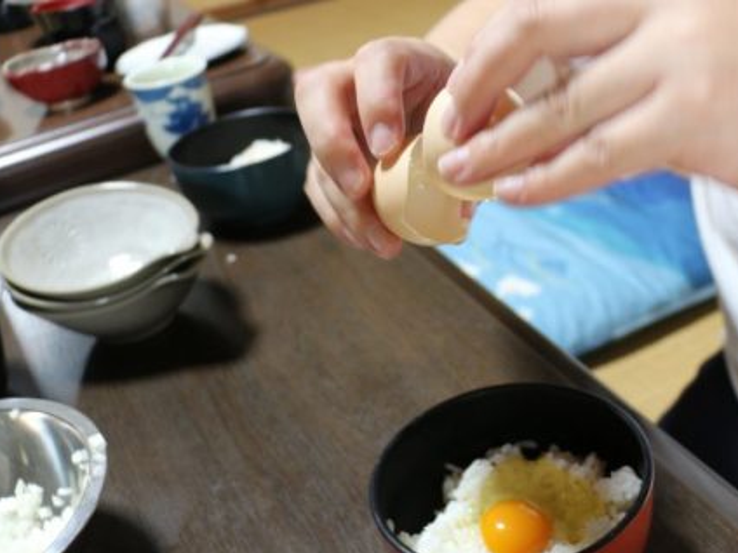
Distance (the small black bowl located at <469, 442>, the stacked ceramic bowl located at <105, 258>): 31 cm
